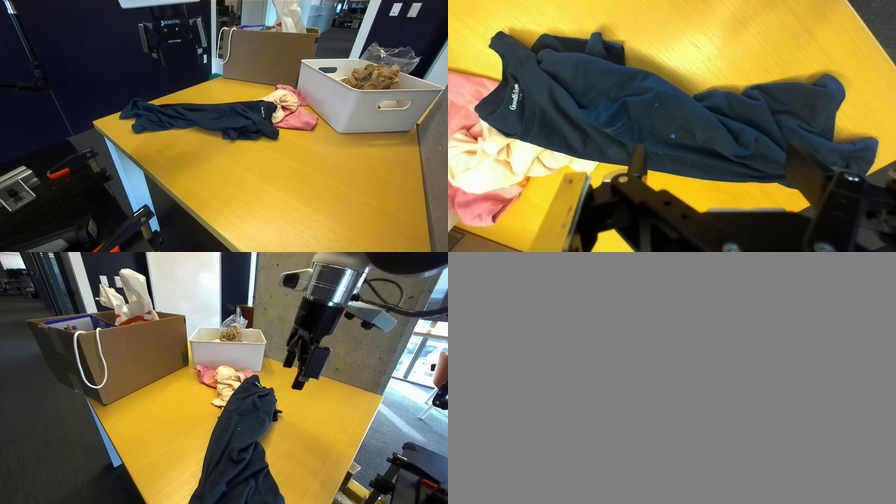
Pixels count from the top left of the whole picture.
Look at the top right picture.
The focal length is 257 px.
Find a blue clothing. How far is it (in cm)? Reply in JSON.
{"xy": [668, 115], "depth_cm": 35.3}
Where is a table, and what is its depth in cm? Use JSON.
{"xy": [745, 42], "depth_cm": 34.0}
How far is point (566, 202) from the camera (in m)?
0.10
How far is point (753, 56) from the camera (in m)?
0.35
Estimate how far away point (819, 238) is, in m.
0.07
